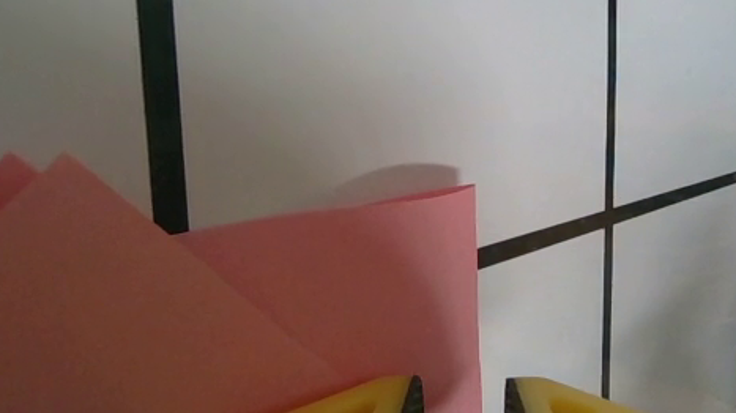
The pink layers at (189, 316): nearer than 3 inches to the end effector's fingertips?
Yes
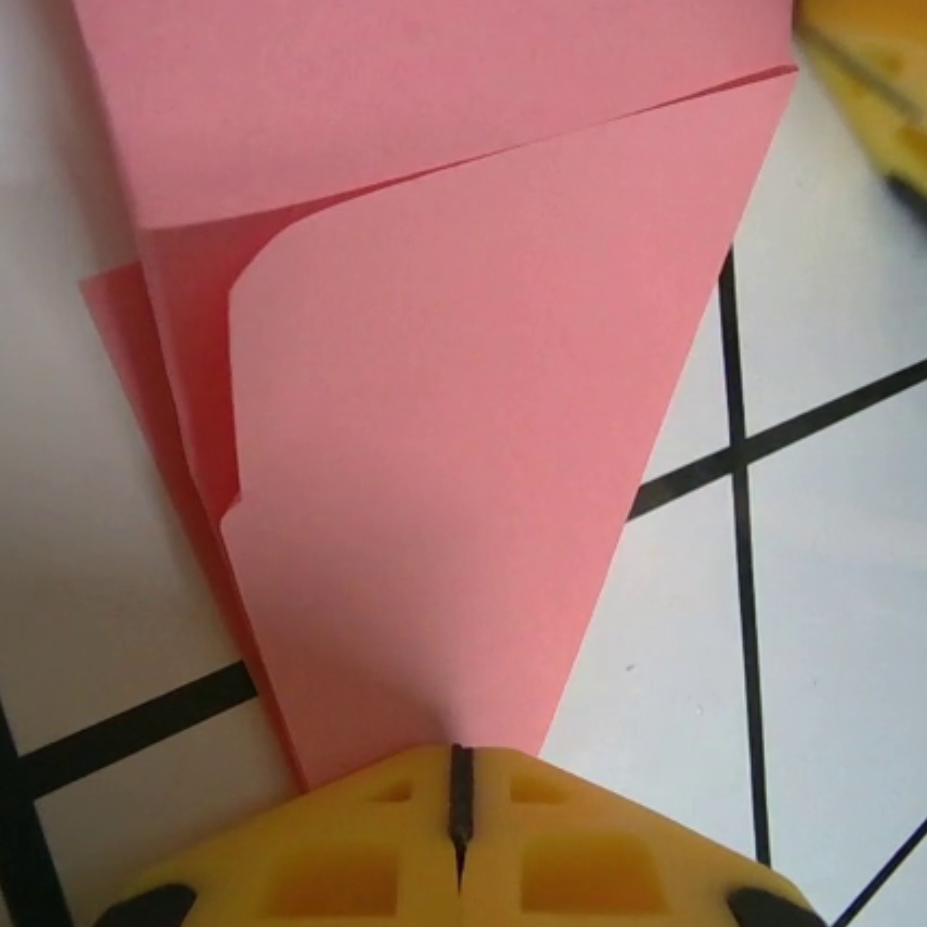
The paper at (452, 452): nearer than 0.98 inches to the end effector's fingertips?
No
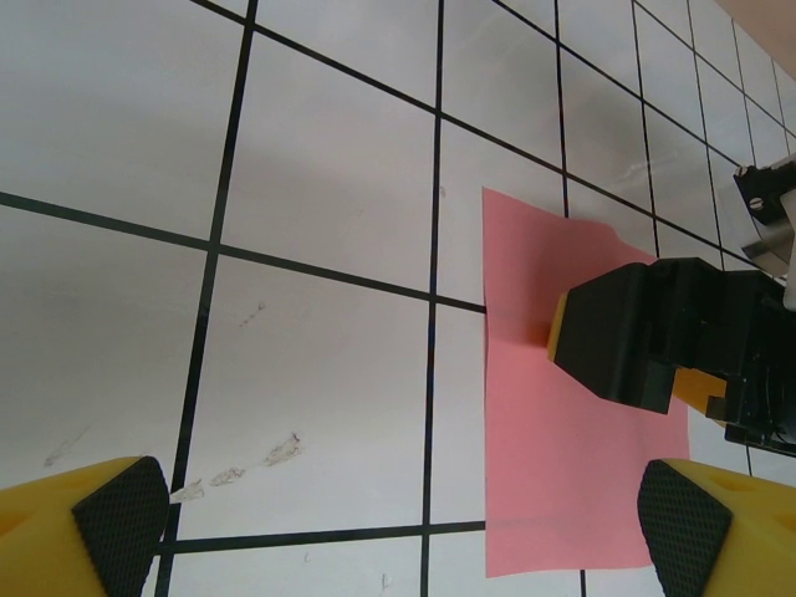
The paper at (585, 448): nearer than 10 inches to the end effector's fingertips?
Yes
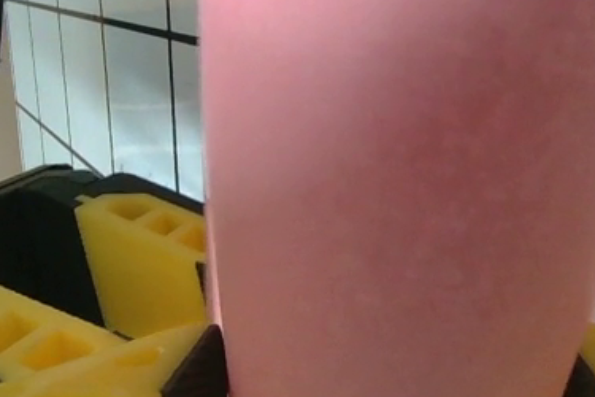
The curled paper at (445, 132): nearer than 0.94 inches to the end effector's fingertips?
No
